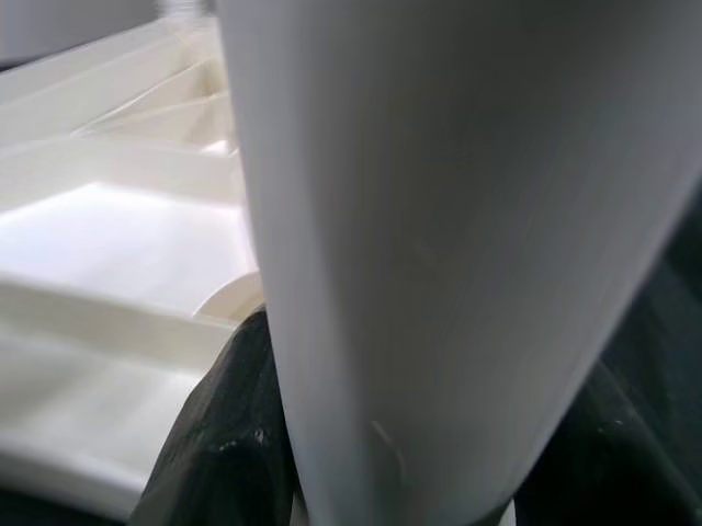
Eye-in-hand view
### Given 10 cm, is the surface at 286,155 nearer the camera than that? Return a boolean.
True

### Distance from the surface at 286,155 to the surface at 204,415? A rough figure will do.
They're about 4 cm apart.

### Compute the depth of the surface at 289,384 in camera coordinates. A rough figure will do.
I'd estimate 6 cm.

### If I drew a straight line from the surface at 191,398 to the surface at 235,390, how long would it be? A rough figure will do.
My estimate is 1 cm.

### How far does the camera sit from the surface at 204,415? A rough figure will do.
6 cm.

